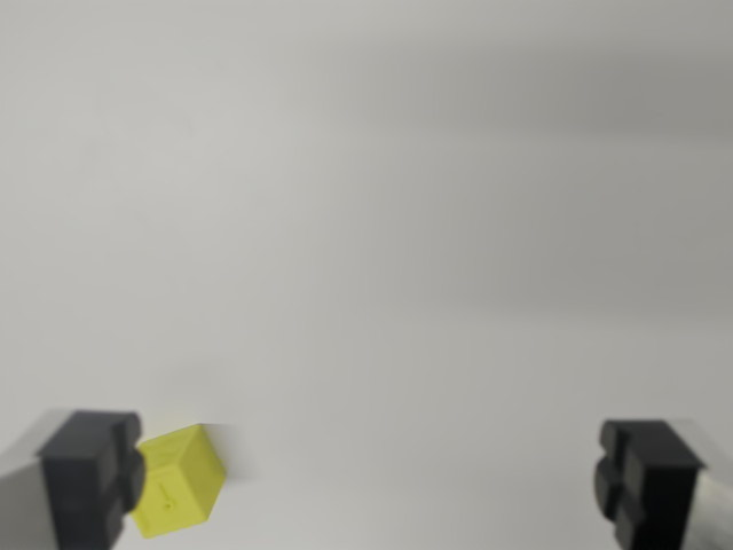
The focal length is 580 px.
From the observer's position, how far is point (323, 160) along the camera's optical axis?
0.41m

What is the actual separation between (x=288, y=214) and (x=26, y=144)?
0.19m

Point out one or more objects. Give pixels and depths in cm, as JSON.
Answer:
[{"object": "small yellow cube", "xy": [180, 479], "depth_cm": 43.2}]

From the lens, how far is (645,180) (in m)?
0.41

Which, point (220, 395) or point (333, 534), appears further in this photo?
point (333, 534)

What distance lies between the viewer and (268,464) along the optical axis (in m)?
0.49

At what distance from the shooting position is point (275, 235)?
428 millimetres

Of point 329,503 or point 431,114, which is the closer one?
point 431,114

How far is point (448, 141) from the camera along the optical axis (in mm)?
407

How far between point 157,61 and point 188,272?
0.15 m

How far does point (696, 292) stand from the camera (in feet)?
1.44

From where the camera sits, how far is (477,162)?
0.41 metres

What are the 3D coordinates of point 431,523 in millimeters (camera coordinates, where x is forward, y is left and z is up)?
(505, -48, -213)

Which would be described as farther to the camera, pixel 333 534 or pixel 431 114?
pixel 333 534

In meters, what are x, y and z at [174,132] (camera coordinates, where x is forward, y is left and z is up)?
(0.407, 0.140, 0.101)

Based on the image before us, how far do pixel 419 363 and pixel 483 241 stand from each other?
0.360ft

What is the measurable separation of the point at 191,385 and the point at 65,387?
0.329 feet

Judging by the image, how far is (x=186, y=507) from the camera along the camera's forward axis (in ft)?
1.44
